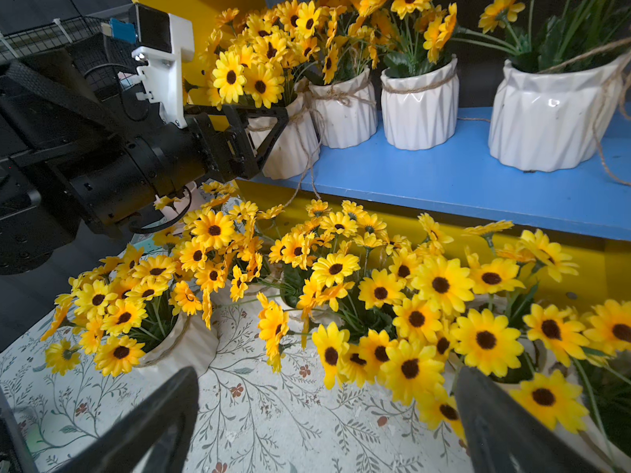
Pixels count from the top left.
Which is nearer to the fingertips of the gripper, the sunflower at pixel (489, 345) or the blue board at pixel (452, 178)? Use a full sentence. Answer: Measured against the sunflower at pixel (489, 345) and the blue board, the gripper tips sit closer to the sunflower.
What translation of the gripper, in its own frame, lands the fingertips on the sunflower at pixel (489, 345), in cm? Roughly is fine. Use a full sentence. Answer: The hand-frame displacement from the fingertips to the sunflower at pixel (489, 345) is 10 centimeters right, 6 centimeters down and 7 centimeters forward.
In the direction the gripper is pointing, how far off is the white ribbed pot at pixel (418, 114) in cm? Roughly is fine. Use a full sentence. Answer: The approach depth from the fingertips to the white ribbed pot at pixel (418, 114) is about 27 centimeters.
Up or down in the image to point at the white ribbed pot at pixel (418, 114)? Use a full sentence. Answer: In image space, the end effector points at the white ribbed pot at pixel (418, 114) after moving up.
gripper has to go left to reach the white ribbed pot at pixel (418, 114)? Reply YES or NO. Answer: NO
